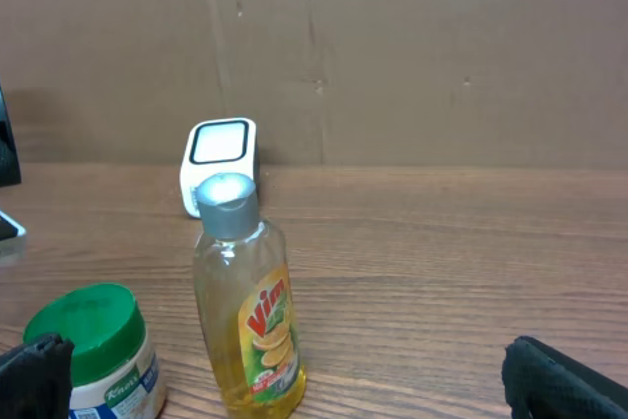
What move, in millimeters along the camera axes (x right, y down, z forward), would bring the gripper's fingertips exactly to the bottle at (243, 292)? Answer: (-28, 14, 129)
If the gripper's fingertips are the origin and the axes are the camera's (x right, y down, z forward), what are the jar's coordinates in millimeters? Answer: (-119, 36, 159)
